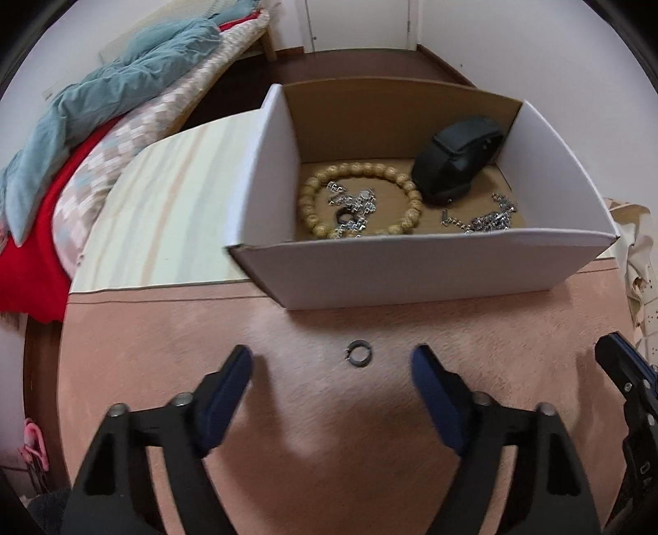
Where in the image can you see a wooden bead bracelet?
(313, 194)

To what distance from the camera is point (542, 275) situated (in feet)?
0.332

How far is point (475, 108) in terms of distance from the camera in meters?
0.123

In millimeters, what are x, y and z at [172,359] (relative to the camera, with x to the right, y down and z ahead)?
(-99, 50, 131)

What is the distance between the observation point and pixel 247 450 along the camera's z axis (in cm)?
10.8

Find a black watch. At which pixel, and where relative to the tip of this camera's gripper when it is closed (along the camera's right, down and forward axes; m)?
[457,161], offset (0.076, -0.106, -0.004)

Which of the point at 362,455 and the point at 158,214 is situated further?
the point at 158,214

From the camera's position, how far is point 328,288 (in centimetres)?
10.4

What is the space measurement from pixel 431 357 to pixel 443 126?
154 mm

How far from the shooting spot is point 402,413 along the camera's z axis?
0.363 ft

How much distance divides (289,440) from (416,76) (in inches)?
69.64

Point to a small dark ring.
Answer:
(359, 354)

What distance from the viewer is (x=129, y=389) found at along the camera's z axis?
0.123 metres

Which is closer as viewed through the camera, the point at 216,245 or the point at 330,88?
the point at 330,88

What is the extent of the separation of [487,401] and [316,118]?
178 mm

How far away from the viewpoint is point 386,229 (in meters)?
0.147

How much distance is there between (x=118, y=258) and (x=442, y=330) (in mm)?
261

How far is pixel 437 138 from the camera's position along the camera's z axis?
12.3 cm

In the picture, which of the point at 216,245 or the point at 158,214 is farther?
the point at 158,214

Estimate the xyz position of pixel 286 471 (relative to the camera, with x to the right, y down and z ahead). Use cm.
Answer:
(-2.3, 10.0, 10.2)

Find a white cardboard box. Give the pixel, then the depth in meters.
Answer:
(411, 272), 0.091 meters
